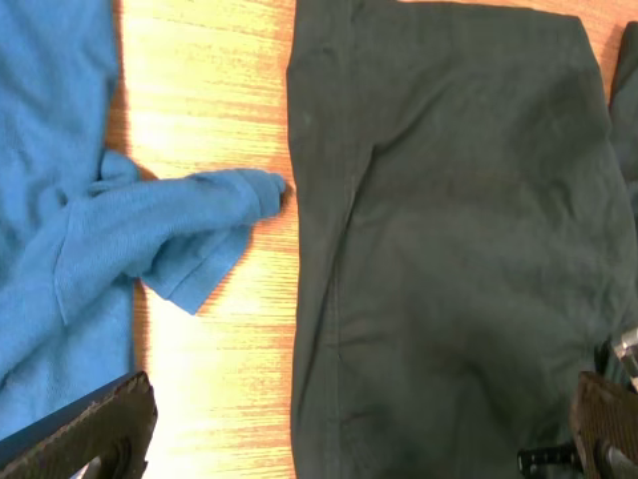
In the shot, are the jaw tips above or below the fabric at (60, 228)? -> below
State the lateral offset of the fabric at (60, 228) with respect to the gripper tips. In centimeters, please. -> left 16.8
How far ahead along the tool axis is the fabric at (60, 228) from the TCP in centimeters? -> 14.3
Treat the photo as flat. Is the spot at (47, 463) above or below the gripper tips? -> below
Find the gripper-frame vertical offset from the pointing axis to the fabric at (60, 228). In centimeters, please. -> down 2.5
